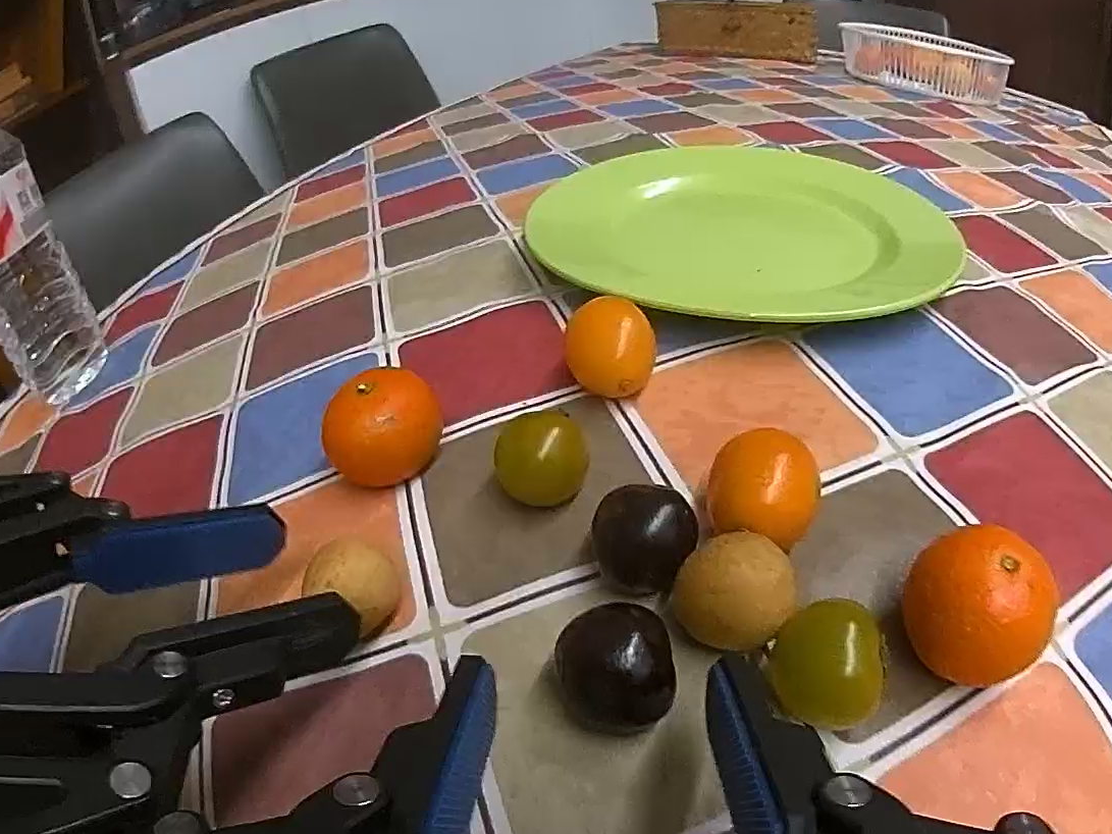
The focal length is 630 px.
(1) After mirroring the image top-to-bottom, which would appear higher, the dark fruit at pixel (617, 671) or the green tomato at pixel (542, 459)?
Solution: The dark fruit.
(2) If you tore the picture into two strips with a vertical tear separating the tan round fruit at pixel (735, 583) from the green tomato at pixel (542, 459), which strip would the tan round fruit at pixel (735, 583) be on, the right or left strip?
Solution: Right.
